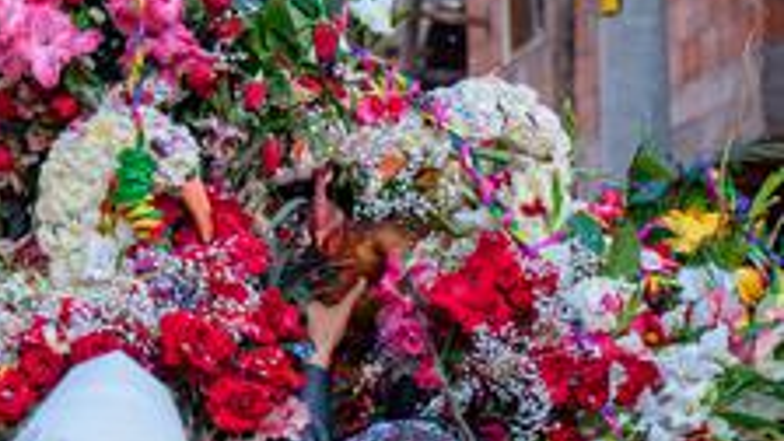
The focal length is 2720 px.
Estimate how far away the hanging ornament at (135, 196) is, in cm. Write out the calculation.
Endpoints: (137, 140), (150, 240)
Actual size ≈ 18.7 cm
Apparent size = √((150 - 137)² + (240 - 140)²) = 101 px
Distance = focal length × actual size / apparent size = 2720 × 18.7 / 101 = 503.6 cm
